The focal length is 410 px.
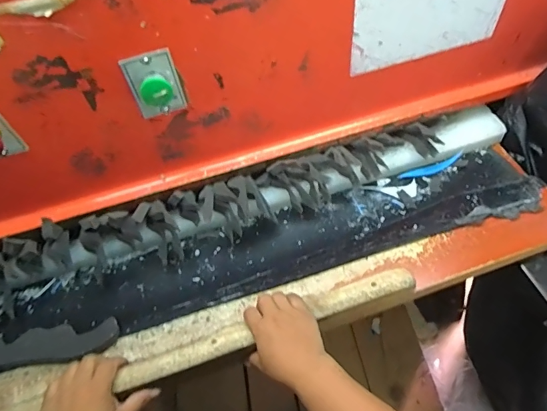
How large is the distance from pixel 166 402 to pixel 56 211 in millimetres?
939

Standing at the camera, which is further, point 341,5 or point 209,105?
point 209,105

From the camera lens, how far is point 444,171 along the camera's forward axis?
73.6 centimetres

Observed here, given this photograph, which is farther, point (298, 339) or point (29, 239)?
point (29, 239)

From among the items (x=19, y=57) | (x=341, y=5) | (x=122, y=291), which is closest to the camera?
(x=19, y=57)

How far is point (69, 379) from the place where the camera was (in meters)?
0.501

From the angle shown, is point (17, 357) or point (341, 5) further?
point (17, 357)

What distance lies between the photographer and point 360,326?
1433 mm

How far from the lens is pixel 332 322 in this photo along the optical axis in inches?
22.26

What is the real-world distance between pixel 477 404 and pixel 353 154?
106.5cm

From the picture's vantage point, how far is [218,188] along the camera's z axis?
67.4 cm

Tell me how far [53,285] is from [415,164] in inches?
25.09

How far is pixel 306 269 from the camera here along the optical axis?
2.063 ft

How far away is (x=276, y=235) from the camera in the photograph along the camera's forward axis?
684mm

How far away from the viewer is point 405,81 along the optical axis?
2.154 ft

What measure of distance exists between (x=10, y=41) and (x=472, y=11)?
60.2cm

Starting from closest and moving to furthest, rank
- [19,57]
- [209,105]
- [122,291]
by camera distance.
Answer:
[19,57] → [209,105] → [122,291]

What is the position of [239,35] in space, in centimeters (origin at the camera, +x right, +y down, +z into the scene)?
(-4.2, -21.3, 51.0)

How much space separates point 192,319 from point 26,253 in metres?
0.257

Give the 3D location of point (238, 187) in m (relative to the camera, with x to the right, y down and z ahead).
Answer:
(-0.055, -0.029, 0.659)

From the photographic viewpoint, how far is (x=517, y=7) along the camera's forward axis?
61.4cm

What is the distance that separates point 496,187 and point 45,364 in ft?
2.467

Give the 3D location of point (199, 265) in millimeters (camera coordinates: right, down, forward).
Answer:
(-119, 97, 662)
